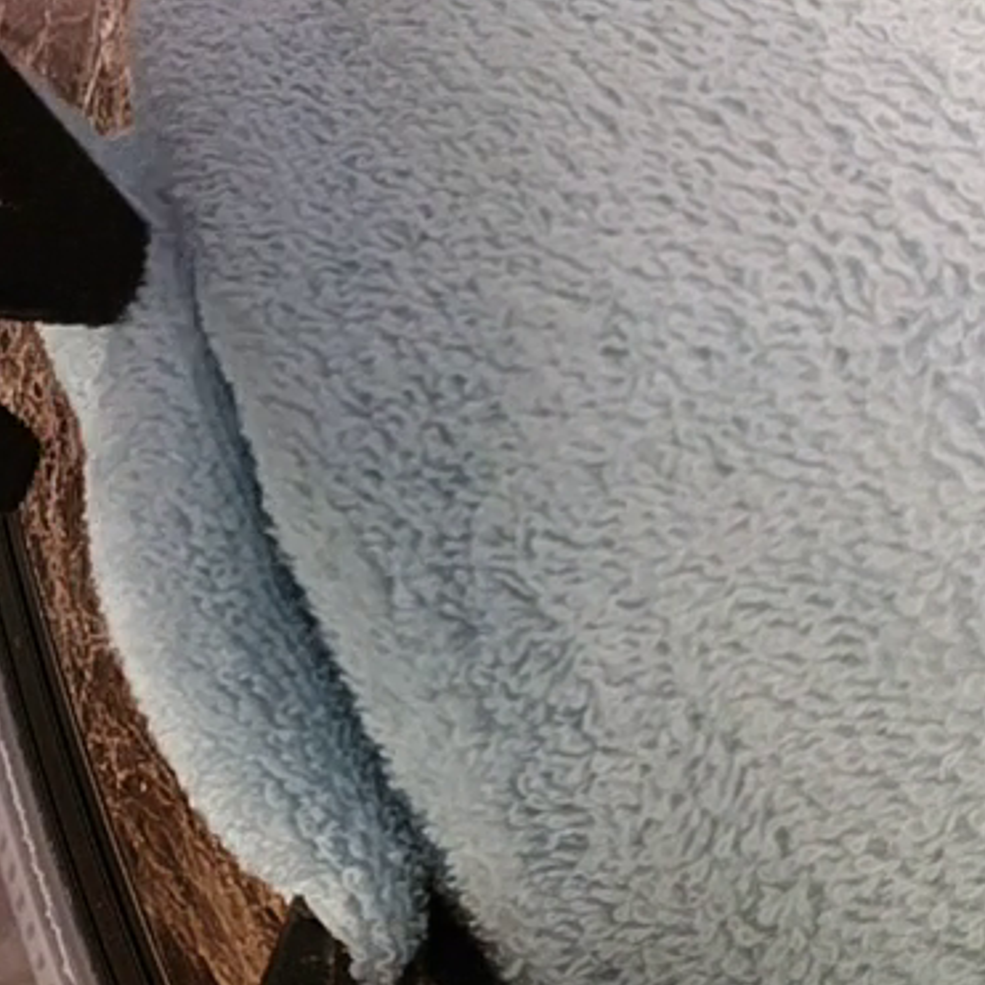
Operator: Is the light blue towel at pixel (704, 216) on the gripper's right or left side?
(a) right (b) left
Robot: a
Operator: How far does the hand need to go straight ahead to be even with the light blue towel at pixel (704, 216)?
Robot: 9 millimeters
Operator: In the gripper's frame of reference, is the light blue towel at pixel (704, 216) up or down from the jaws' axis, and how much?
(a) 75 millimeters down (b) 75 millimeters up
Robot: b
